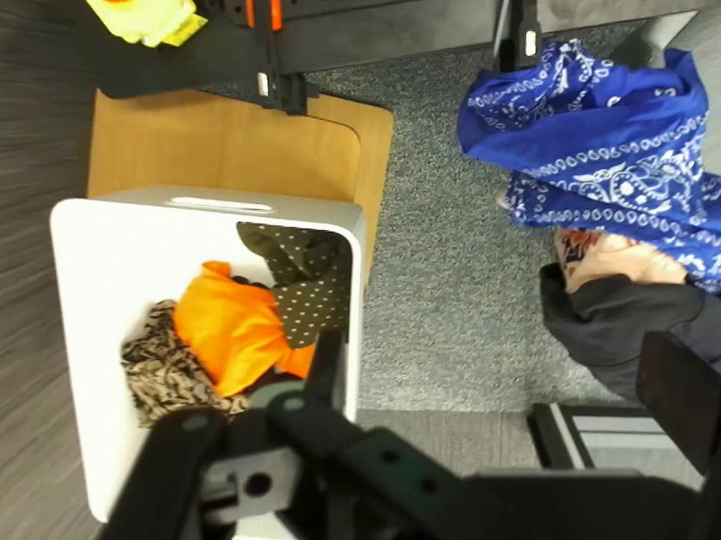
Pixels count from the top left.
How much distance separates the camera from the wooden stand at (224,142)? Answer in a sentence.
In this image, the depth of the wooden stand at (224,142) is roughly 652 millimetres.
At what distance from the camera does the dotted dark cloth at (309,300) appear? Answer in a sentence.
Relative to the camera, the dotted dark cloth at (309,300) sits at a depth of 610 millimetres.
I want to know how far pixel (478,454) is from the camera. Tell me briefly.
Pixel (478,454) has a depth from the camera of 1523 millimetres.
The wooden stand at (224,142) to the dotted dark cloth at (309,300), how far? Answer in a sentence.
Measured in 3D, the distance from the wooden stand at (224,142) to the dotted dark cloth at (309,300) is 213 millimetres.
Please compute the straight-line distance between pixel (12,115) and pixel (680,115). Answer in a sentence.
In the real scene, pixel (12,115) and pixel (680,115) are separated by 789 millimetres, point to point.
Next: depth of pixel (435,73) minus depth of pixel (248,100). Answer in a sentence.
Compared with pixel (248,100), pixel (435,73) is farther from the lens by 612 millimetres.
